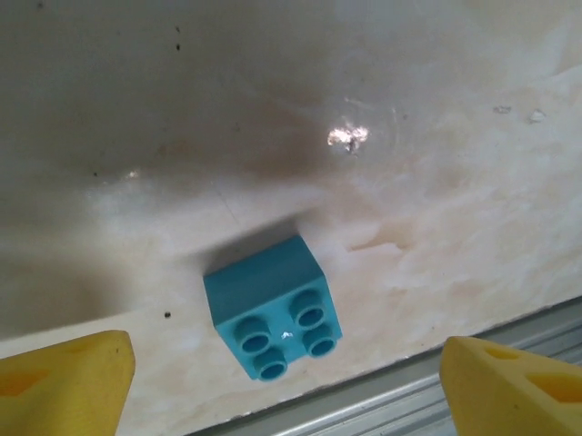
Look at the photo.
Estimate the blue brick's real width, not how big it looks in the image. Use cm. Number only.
3.1
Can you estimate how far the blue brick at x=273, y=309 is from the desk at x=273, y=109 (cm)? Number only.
5.0
